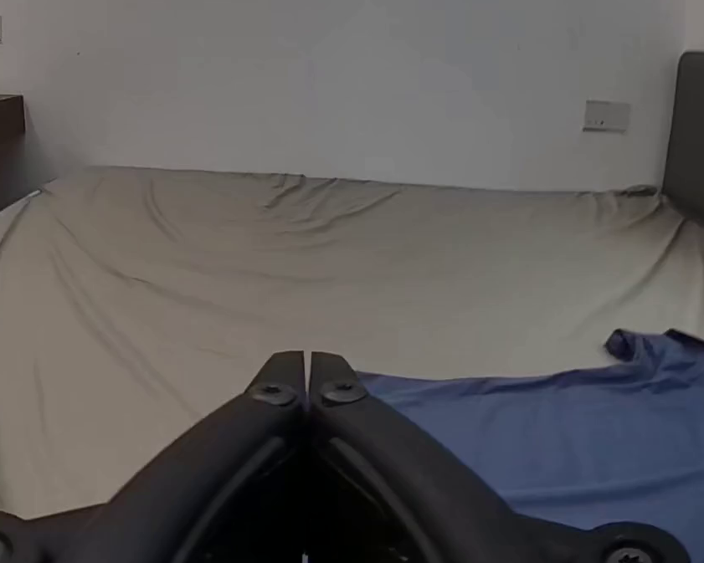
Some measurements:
How much farther into the scene does pixel x=521, y=130 lie than pixel x=280, y=385? I need it in inches. Number only.
50.0
How much farther into the scene does pixel x=583, y=36 lie than pixel x=341, y=325? I need it in inches. Number only.
17.9
How much farther into the scene does pixel x=140, y=280 lie than pixel x=156, y=392? I need it in inches. Number only.
9.5
Along the viewing direction, how far away is pixel x=105, y=299? I need it in inches. Number only.
30.0
Length of the straight line joining pixel x=521, y=130 and pixel x=105, y=299? I need it in inches. Number only.
48.6
